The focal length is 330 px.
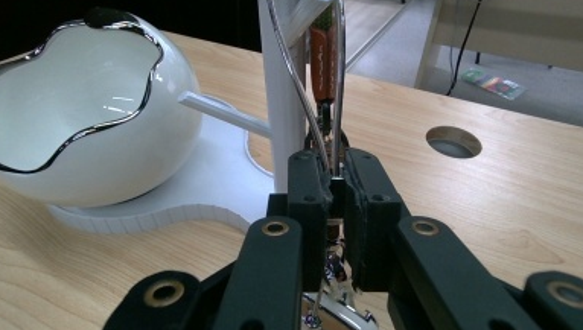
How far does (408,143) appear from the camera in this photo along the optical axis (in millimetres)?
301

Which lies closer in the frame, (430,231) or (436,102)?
(430,231)

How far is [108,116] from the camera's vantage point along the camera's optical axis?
262 millimetres

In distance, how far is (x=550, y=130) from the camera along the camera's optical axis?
31.5 centimetres

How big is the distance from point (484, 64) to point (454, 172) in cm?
209.7

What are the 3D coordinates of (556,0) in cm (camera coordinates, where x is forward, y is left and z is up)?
(106.9, -89.6, 55.7)

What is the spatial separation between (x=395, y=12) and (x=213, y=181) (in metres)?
2.948

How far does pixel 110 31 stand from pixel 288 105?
12.7 centimetres

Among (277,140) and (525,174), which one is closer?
(277,140)

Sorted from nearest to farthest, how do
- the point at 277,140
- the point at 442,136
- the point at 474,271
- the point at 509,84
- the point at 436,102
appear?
the point at 474,271, the point at 277,140, the point at 442,136, the point at 436,102, the point at 509,84

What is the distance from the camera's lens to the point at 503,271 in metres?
0.203

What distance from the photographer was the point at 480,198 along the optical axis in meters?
0.249

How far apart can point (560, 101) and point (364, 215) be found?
6.981 ft

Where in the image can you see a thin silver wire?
(337,92)

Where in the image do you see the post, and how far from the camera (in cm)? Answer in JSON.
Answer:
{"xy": [280, 92], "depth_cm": 15.3}

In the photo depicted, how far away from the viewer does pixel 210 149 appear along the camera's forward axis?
0.277 meters

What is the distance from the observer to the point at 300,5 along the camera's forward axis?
0.094 m

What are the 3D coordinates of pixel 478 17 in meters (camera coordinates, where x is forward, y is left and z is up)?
(1.204, -0.706, 0.557)

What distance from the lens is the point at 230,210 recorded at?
0.746ft
